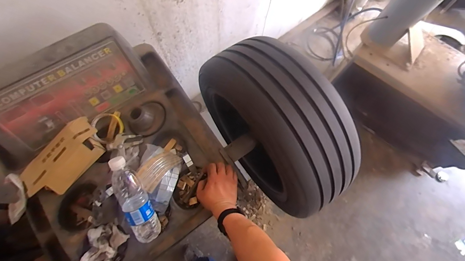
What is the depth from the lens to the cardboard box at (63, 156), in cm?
54.8
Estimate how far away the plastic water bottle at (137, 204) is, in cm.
53.5
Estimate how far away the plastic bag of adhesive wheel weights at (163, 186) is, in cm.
59.5
